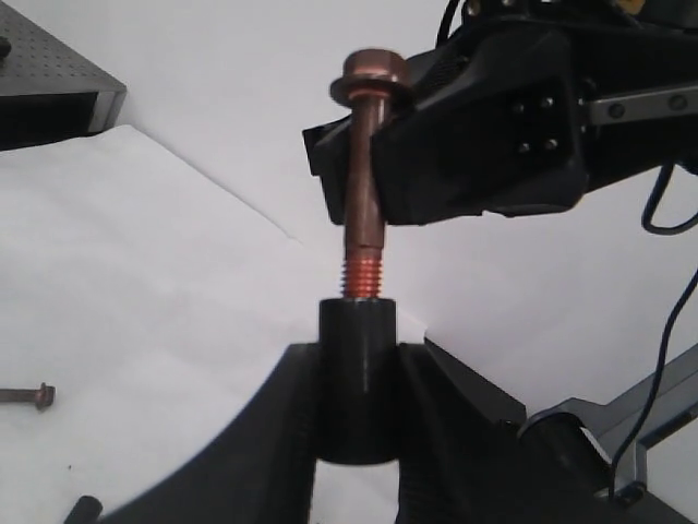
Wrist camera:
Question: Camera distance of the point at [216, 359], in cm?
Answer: ~54.1 cm

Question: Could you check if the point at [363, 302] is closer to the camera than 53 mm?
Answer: no

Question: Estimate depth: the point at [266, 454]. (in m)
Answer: ~0.074 m

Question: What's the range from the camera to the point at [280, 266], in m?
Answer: ~0.753 m

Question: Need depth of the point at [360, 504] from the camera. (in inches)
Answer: ~19.2 in

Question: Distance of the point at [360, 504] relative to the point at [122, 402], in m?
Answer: ~0.226 m

